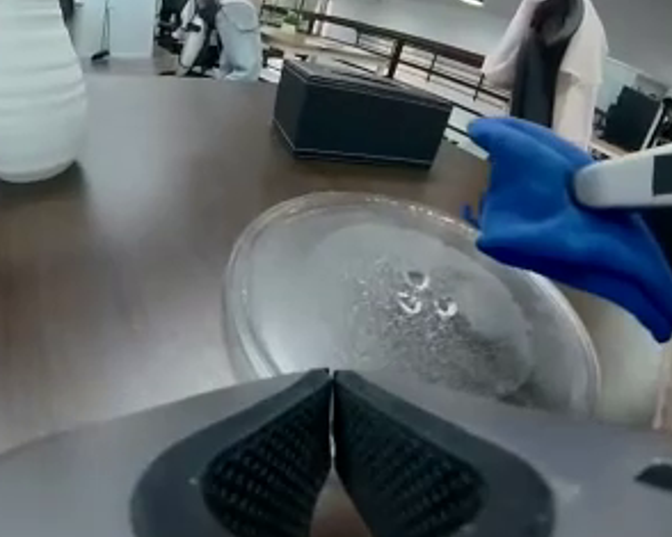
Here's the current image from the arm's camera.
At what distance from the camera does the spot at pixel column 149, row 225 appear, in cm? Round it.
23 cm
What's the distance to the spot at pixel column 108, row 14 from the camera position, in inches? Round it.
119 in
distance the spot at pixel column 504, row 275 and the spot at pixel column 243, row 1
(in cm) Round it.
213 cm
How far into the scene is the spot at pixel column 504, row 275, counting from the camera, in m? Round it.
0.28 m
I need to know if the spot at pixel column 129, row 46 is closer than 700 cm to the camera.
yes
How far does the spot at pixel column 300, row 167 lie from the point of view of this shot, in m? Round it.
0.36 m
